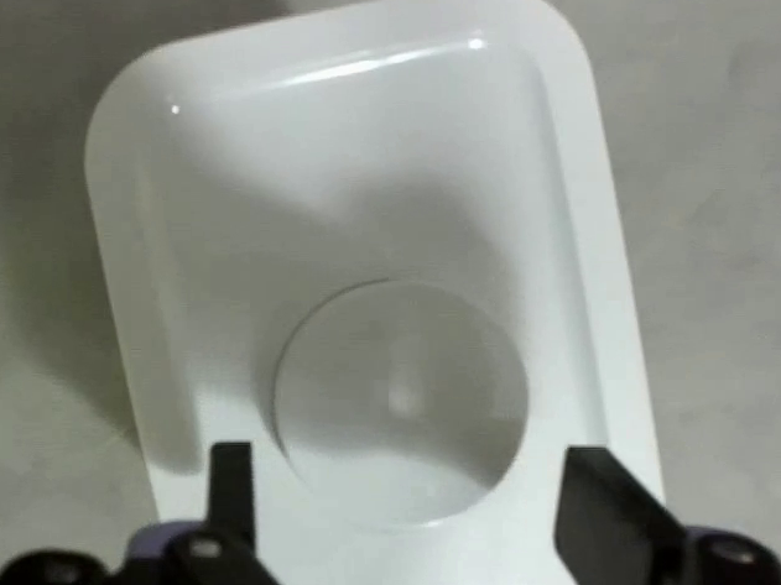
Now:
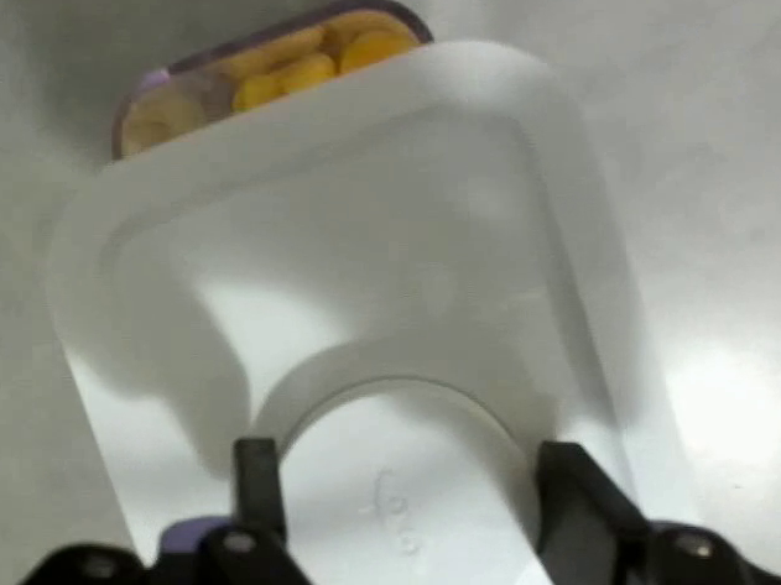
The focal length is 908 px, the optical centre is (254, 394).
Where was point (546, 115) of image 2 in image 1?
moved
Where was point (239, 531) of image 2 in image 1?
on the gripper
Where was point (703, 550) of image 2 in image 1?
on the gripper
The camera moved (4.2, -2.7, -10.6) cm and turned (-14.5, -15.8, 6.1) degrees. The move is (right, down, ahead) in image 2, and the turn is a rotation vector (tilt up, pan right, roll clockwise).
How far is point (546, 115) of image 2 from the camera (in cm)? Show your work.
In image 1: it moved, so can't triangulate
Depth: about 16.1 cm
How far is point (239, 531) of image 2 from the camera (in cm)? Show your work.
In image 1: it moves with the camera, so can't triangulate
Depth: about 12.5 cm
